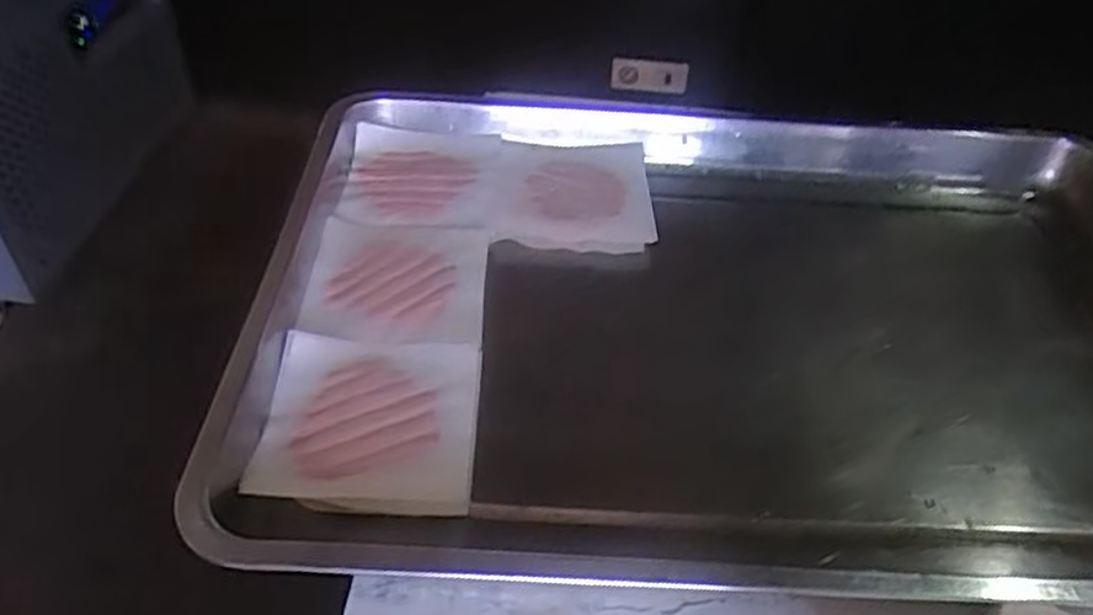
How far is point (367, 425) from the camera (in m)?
0.436
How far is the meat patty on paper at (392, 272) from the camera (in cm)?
52.1
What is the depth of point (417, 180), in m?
0.592
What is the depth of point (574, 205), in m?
0.600
